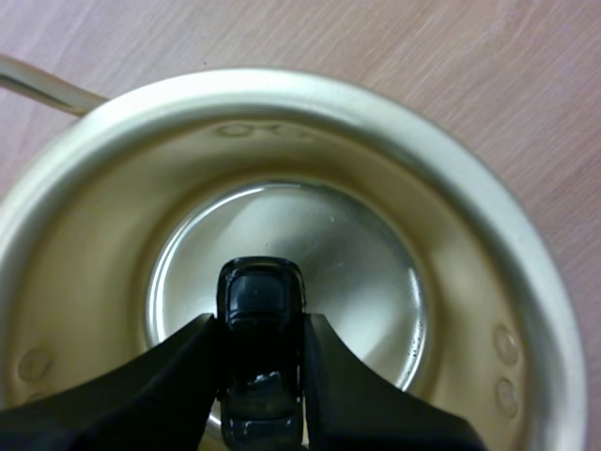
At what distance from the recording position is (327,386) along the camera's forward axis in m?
0.07

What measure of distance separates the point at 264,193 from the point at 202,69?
0.190 feet

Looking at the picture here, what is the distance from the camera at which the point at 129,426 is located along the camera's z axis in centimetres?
6.1

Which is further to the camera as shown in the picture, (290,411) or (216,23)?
(216,23)

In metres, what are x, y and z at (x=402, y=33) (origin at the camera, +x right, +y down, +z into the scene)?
(0.038, -0.076, 0.141)

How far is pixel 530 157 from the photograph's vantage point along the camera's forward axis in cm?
14.1

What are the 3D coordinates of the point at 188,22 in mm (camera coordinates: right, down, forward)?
(-47, -85, 149)

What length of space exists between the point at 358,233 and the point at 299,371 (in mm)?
59

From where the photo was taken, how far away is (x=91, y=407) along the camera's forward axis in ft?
0.20

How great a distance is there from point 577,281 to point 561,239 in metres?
0.02

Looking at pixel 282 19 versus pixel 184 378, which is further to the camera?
pixel 282 19

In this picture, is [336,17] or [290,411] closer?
[290,411]

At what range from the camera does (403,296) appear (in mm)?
148

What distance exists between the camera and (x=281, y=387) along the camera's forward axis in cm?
11.5

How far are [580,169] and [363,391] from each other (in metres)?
0.13

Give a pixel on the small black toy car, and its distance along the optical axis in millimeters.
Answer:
(259, 299), 113 millimeters

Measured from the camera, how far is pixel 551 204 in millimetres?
142

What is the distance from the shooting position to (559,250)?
144mm
